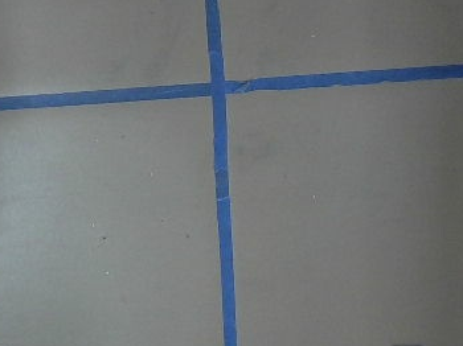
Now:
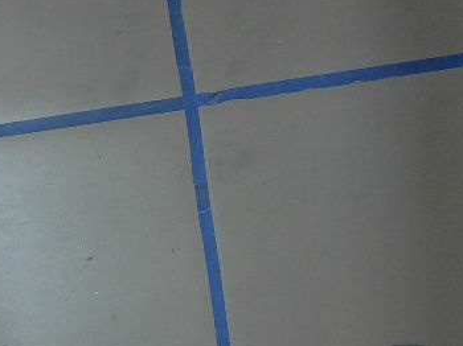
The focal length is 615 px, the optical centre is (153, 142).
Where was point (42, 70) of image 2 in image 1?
[73, 45]
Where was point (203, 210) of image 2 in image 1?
[221, 198]
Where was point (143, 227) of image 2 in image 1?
[160, 211]
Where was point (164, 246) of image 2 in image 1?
[179, 231]
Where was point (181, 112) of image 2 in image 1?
[208, 99]
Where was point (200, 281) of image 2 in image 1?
[212, 269]
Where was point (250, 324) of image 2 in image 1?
[258, 315]
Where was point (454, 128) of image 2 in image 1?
out of view
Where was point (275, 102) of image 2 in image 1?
[303, 95]
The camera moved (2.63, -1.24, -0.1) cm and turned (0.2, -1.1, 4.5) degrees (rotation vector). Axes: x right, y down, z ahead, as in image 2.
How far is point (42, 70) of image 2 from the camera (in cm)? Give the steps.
In image 1: (73, 45)
Lens distortion: small
Without the rotation = (73, 45) rotated by (-0.2, 1.1, -4.5) degrees = (78, 54)
Shift in x = 78 - 42 = 36 px
Pixels from centre = 78 - 153 = -75 px
Depth = (focal length · move right - pixels from centre · move ahead) / shift = (615 · 2.63 - (-75) · (-0.1)) / 36 = (1617.45 - 7.5) / 36 = 1609.95 / 36 = 44.7 cm
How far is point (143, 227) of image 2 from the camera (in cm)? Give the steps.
In image 1: (160, 211)
Lens distortion: small
Without the rotation = (160, 211) rotated by (-0.2, 1.1, -4.5) degrees = (177, 212)
Shift in x = 177 - 143 = 34 px
Pixels from centre = 177 - 153 = 24 px
Depth = (focal length · move right - pixels from centre · move ahead) / shift = (615 · 2.63 - 24 · (-0.1)) / 34 = (1617.45 - (-2.4)) / 34 = 1619.85 / 34 = 47.6 cm
